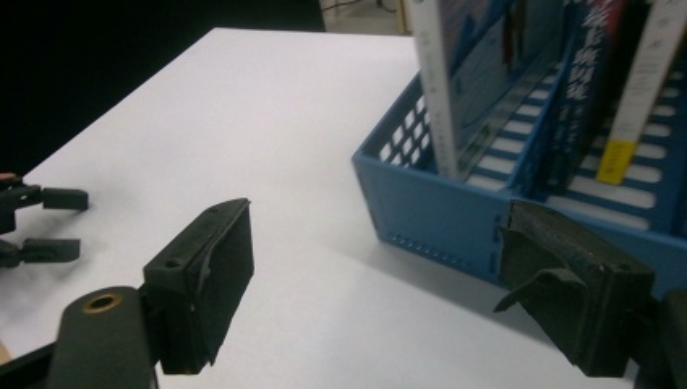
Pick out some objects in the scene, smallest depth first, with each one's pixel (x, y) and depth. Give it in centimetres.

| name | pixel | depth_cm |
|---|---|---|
| book | [663, 33] | 16.7 |
| book | [584, 94] | 18.4 |
| blue plastic basket | [420, 211] | 20.8 |
| book | [478, 59] | 23.1 |

